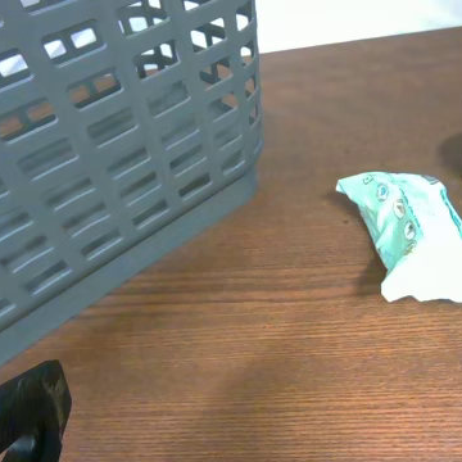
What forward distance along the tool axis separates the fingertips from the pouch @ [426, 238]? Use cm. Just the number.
15.0

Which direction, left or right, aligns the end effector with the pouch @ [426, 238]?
right

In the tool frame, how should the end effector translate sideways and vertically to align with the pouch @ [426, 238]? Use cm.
right by 8.5, down by 3.5

